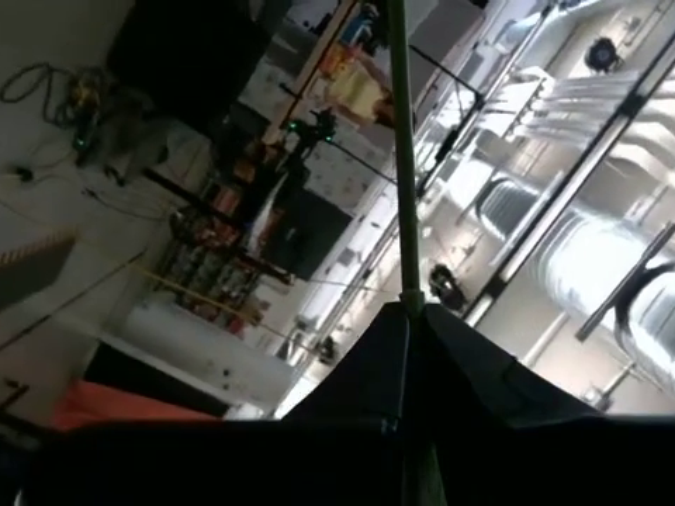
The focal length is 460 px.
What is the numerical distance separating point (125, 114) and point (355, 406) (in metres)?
3.109

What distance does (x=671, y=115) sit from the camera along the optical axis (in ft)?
7.899

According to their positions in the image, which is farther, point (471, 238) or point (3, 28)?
point (471, 238)

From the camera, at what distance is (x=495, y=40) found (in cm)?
461.5

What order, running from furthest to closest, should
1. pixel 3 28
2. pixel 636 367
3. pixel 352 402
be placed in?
pixel 636 367 > pixel 3 28 > pixel 352 402

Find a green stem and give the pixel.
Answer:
(400, 155)

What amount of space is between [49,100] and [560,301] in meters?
2.826

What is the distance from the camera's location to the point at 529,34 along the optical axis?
457.7cm

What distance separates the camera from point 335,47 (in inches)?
106.76

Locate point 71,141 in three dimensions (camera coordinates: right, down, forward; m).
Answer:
(-1.356, -0.573, 2.451)

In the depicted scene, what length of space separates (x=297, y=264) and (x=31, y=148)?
1693mm

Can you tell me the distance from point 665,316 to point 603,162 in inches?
41.44

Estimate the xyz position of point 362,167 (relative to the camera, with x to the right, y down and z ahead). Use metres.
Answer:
(0.195, -0.652, 3.505)

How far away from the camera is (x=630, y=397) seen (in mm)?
2384

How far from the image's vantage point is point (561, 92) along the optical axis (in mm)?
3938

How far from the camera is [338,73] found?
299.9 cm

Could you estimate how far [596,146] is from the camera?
2.436m

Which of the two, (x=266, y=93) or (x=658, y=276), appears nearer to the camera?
(x=658, y=276)
